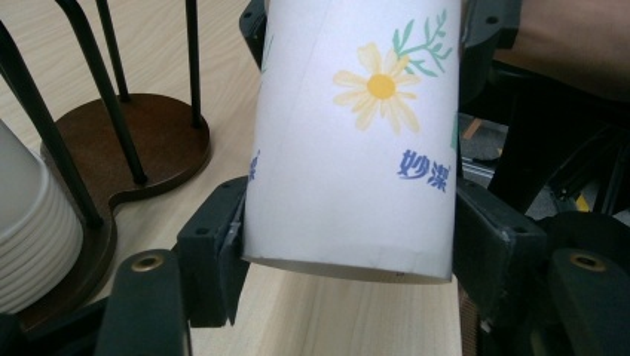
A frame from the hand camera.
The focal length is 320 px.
I want to know how far the cup at pixel (x=357, y=140) is from the camera.
(1) 3.7 centimetres
(2) 9.7 centimetres
(3) 6.0 centimetres
3
Not the pixel distance, the real one: how far is the surface at (x=482, y=24) from the cup at pixel (x=357, y=140)?
(1) 8.8 centimetres
(2) 3.3 centimetres
(3) 5.4 centimetres
(4) 14.3 centimetres
3
I want the depth gap: how far behind the surface at (x=439, y=157) is the surface at (x=226, y=42)?
(1) 14.3 centimetres
(2) 31.1 centimetres
2
Range to the surface at (x=428, y=192)?
(1) 21.1 centimetres
(2) 39.0 centimetres
(3) 6.2 centimetres
(4) 11.4 centimetres
3
how far is the surface at (x=428, y=192) from the surface at (x=226, y=42) in real life
(1) 60.2 centimetres
(2) 37.5 centimetres
(3) 155.5 centimetres
(4) 96.8 centimetres
2
